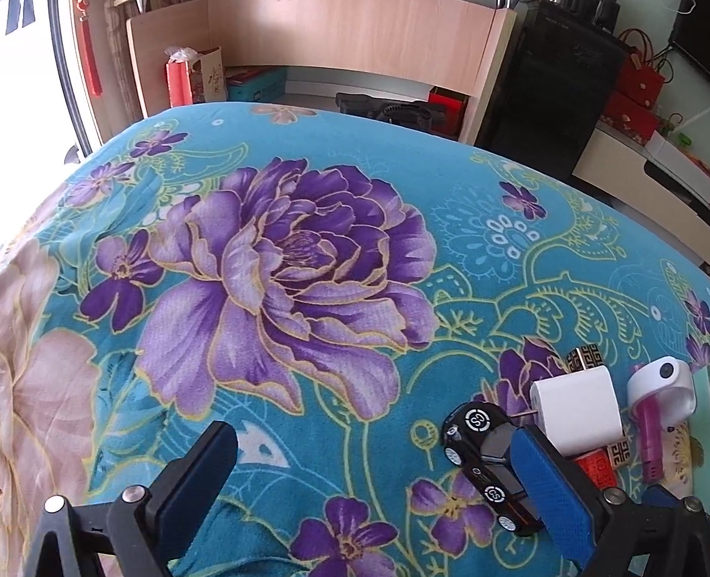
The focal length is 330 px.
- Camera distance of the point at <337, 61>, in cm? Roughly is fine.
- About 113 cm.
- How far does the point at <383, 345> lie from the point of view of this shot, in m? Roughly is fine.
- About 0.17 m.
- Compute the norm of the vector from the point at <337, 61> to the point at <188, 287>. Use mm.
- About 1347 mm.
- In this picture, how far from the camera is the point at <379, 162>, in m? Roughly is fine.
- About 0.27 m.
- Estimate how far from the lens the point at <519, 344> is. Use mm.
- About 175 mm.
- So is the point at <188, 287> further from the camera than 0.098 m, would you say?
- Yes.
